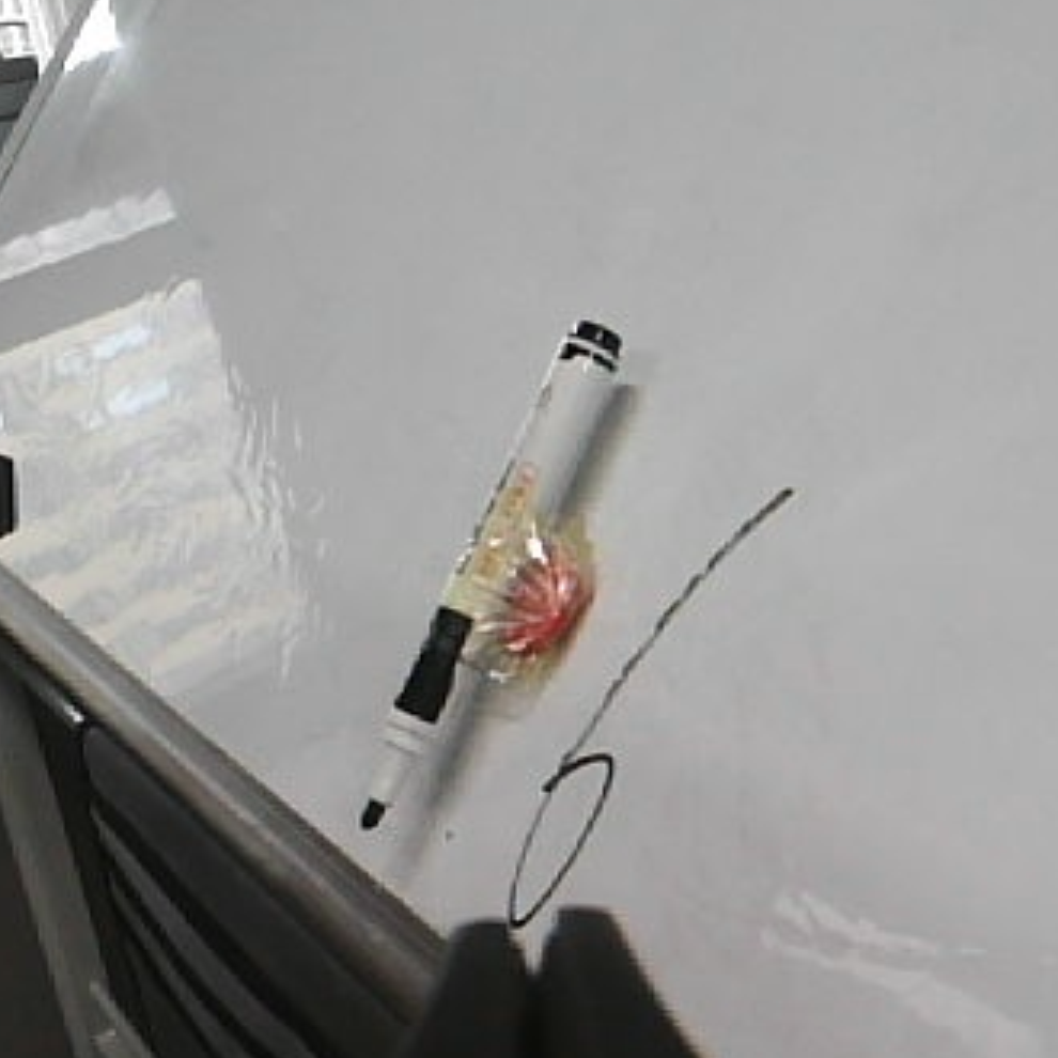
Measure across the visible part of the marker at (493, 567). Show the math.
Physical span: about 14.5 cm
Opposite edges: (367, 829), (609, 329)
Apparent span = sqrt((609 - 367)^2 + (829 - 329)^2) = 555 px
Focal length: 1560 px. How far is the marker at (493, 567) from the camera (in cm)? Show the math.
Distance from the camera = focal length * physical span / apparent span = 1560 * 14.5 / 555 = 40.8 cm
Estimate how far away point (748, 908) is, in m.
0.326
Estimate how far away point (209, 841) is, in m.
0.484
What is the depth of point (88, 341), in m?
0.707
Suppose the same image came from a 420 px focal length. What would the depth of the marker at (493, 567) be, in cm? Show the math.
Distance from the camera = focal length * physical span / apparent span = 420 * 14.5 / 555 = 11.0 cm
